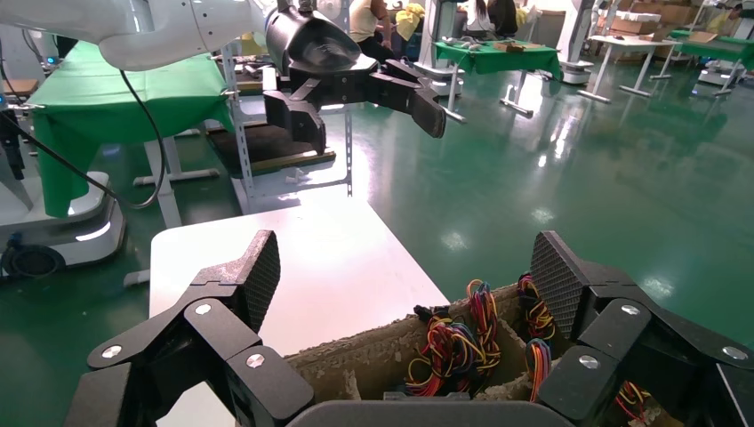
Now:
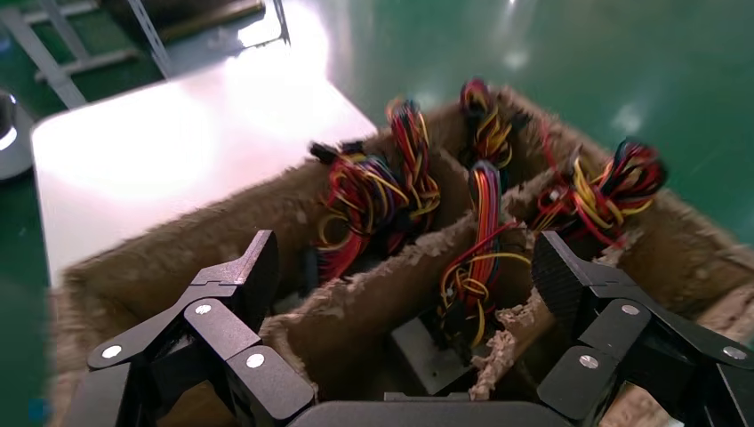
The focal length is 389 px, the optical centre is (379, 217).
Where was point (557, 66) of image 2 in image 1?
[584, 233]
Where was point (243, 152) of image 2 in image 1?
[320, 283]
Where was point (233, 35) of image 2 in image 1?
[307, 174]
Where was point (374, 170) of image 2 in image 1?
[461, 332]
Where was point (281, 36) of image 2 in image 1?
[345, 181]
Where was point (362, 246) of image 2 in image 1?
[439, 386]
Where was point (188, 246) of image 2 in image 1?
[322, 367]
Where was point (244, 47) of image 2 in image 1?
[314, 184]
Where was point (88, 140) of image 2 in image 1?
[194, 251]
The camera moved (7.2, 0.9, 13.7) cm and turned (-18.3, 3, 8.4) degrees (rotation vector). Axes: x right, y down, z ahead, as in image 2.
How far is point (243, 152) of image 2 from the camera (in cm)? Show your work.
Match in image 1: (320, 283)
Lens distortion: small
With the camera's turn undone = (320, 283) rotated by (18.3, -3, -8.4) degrees = (300, 168)
Parallax in x = 300 - 243 = 57 px
Pixels from centre = 300 - 379 = -79 px
Depth = (focal length × move right - pixels from centre × move ahead) / parallax = (389 × 7.2 - (-79) × 13.7) / 57 = (2800.8 - (-1082.3)) / 57 = 3883.1 / 57 = 68.1 cm
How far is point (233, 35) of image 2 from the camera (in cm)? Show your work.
Match in image 1: (307, 174)
Lens distortion: small
With the camera's turn undone = (307, 174) rotated by (18.3, -3, -8.4) degrees = (262, 52)
Parallax in x = 262 - 233 = 29 px
Pixels from centre = 262 - 379 = -117 px
Depth = (focal length × move right - pixels from centre × move ahead) / parallax = (389 × 7.2 - (-117) × 13.7) / 29 = (2800.8 - (-1602.9)) / 29 = 4403.7 / 29 = 151.9 cm
